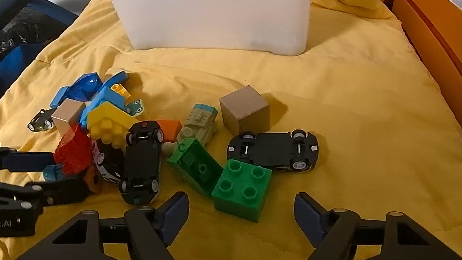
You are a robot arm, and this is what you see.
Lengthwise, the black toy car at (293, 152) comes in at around 7 cm.
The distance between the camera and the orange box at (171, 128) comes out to 20 cm.
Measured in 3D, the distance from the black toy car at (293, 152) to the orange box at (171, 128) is 10 cm.
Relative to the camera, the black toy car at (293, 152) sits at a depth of 18 cm.
